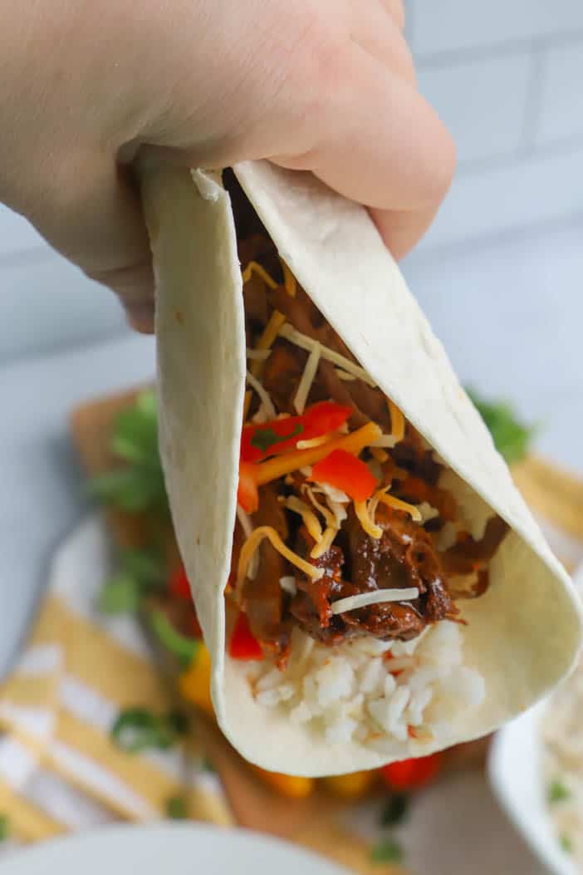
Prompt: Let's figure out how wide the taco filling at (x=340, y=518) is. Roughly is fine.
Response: The span of the taco filling at (x=340, y=518) from edge to edge is 51 mm.

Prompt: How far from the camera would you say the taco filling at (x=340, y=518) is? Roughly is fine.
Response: The distance from the camera to the taco filling at (x=340, y=518) is 323 mm.

